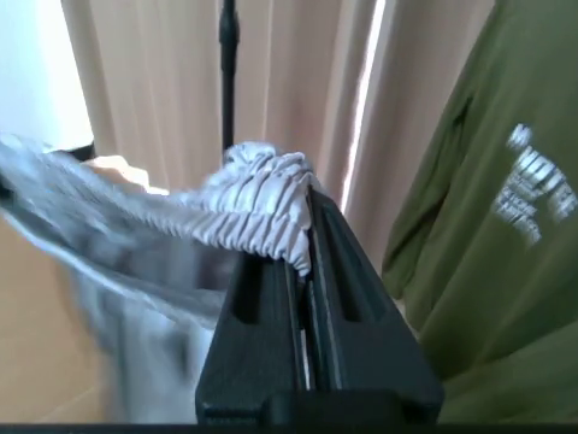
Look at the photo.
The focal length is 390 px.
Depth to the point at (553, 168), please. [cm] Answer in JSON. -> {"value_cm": 36.2}
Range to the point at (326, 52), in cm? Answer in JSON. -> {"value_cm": 78.1}
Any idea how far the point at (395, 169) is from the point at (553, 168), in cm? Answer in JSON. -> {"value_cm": 40.0}
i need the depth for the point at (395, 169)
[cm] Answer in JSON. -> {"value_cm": 75.8}
